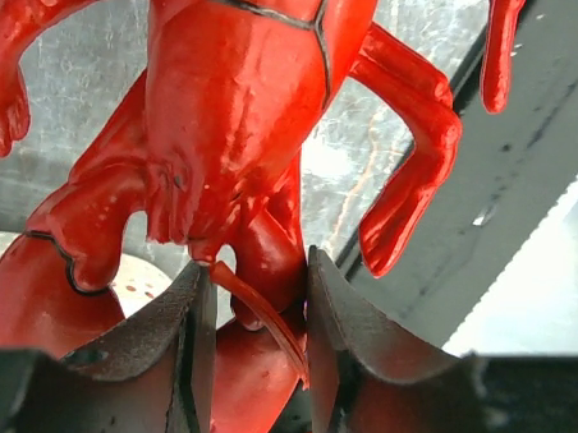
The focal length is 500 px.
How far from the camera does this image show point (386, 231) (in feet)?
0.482

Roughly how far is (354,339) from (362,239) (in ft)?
0.235

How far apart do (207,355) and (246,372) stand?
36 mm

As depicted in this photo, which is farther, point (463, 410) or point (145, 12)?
point (145, 12)

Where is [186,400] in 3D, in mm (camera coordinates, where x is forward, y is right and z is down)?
(82, -17, 30)

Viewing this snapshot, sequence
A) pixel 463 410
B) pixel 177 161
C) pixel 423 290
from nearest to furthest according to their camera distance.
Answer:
1. pixel 463 410
2. pixel 177 161
3. pixel 423 290

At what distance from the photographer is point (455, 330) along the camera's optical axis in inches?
17.00

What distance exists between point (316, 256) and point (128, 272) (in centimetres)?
19.2

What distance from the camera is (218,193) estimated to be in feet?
0.353

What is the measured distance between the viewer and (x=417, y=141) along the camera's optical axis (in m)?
0.133

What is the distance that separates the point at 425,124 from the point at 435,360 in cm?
7.2

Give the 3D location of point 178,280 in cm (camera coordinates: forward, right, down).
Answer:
(11.4, -2.5, 1.4)

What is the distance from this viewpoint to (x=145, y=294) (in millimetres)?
281

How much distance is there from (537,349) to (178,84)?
470 millimetres

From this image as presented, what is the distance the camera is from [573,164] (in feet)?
1.211

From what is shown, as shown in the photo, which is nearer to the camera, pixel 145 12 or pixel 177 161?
pixel 177 161

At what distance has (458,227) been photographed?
377 millimetres

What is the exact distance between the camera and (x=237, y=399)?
13.8 centimetres

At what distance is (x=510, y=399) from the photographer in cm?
3.3

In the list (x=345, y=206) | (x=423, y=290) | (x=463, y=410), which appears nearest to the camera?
(x=463, y=410)

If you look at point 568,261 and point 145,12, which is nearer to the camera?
point 145,12

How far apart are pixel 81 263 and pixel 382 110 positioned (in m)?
0.243

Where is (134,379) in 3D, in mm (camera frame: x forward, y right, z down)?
(56, -17, 18)
